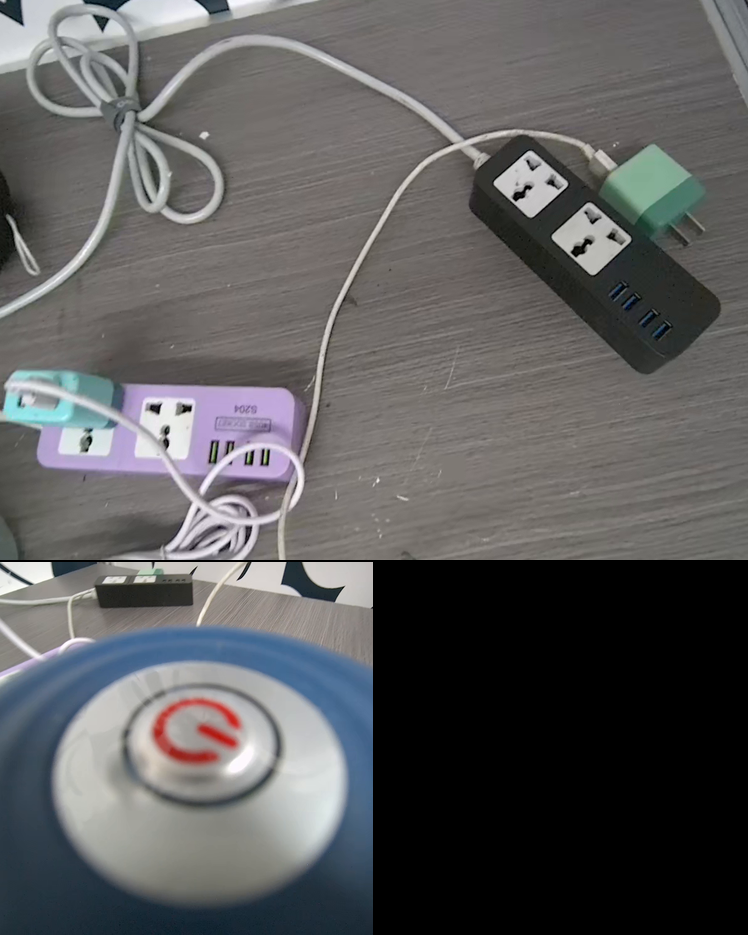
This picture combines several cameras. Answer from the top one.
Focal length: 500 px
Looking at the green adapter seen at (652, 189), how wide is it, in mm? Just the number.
46

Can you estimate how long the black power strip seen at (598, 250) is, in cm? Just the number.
15.8

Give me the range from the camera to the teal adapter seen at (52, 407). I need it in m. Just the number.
0.260

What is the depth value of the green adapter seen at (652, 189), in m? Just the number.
0.312

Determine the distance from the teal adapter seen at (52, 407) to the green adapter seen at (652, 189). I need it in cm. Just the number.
36.8

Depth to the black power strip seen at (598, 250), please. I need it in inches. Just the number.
11.7

